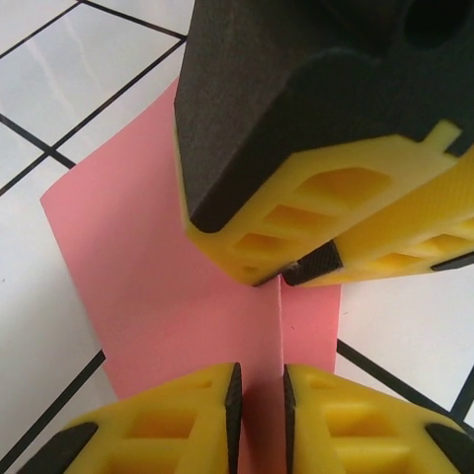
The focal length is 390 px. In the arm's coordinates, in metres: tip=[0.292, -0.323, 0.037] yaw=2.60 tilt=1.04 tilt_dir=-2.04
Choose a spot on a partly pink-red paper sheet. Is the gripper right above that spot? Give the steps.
Partly pink-red paper sheet: pixel (169, 315)
Going straight down, the gripper lands at: (273, 403)
Offset right in the picture ≈ -0.034 m
Offset up in the picture ≈ 0.027 m
Picture right, in the arm's axes = (cos(yaw), sin(yaw)) = (cos(2.60), sin(2.60)) = (-0.857, 0.516)
Picture up, in the arm's axes = (-sin(yaw), cos(yaw)) = (-0.516, -0.857)
Move = offset right × picture right + offset up × picture up = -0.034 × (-0.857, 0.516) + 0.027 × (-0.516, -0.857) = (0.015, -0.041) m
Goal = tip + move = (0.292, -0.323) + (0.015, -0.041) = (0.307, -0.364) m
Length of the move = √(0.015² + (-0.041)²) = 0.044 m
Lined up (within 0.02 m)? 0.044 ≥ 0.02, so no
